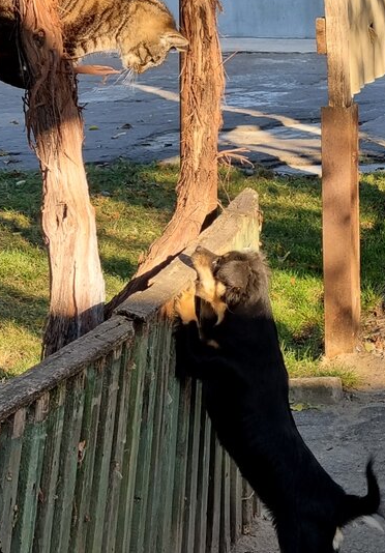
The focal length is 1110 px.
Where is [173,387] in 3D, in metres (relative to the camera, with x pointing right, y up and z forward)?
(-0.07, -0.39, 3.87)

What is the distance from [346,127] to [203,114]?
3.71 feet

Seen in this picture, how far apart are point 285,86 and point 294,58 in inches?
120

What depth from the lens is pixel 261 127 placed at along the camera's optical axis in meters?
13.9

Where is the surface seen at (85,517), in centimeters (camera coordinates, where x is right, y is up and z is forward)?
(-31, -69, 319)

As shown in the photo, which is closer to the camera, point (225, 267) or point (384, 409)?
point (225, 267)

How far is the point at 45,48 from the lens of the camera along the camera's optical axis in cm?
436

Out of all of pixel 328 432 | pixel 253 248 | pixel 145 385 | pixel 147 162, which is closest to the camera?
pixel 145 385

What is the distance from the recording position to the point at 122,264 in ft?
27.2

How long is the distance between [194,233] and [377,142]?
7852 mm

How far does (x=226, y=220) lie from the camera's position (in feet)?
15.3

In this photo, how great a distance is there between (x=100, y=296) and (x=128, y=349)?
4.41 ft

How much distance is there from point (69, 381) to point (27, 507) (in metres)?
0.36

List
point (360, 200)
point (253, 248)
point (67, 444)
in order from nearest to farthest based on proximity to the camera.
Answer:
1. point (67, 444)
2. point (253, 248)
3. point (360, 200)

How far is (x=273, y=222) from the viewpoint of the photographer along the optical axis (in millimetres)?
9505

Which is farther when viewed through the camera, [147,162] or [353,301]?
[147,162]

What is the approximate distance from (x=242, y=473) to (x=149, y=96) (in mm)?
12701

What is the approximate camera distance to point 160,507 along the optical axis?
3.76 m

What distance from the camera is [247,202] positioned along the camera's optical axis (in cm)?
501

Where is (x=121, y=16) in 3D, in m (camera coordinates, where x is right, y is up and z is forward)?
(-0.33, 1.21, 5.20)

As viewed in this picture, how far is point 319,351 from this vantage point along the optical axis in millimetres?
6758

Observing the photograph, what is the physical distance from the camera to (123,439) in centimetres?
341

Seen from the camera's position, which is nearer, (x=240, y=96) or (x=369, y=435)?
(x=369, y=435)
